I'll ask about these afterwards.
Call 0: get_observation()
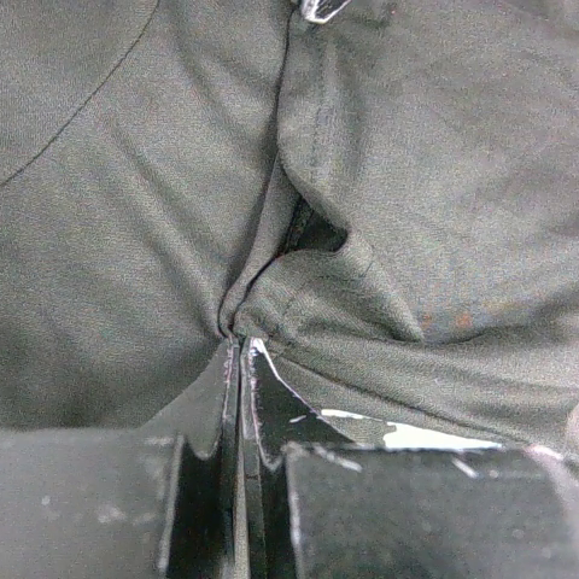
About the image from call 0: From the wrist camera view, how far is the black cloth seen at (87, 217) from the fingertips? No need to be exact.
61 mm

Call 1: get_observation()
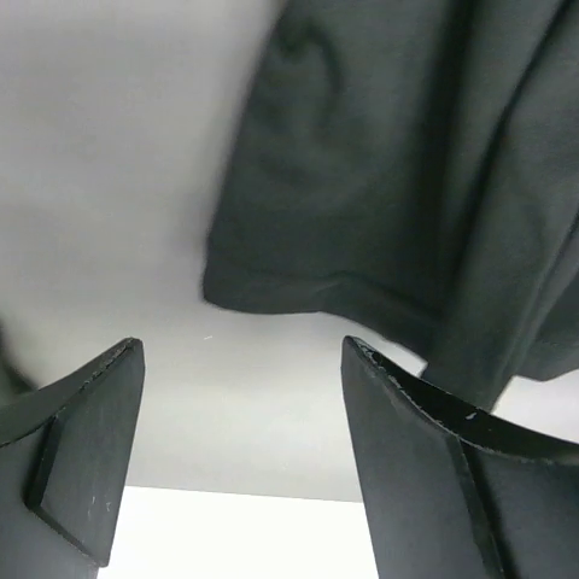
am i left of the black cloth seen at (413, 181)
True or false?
True

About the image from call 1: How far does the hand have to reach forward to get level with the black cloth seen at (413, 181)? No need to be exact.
37 mm

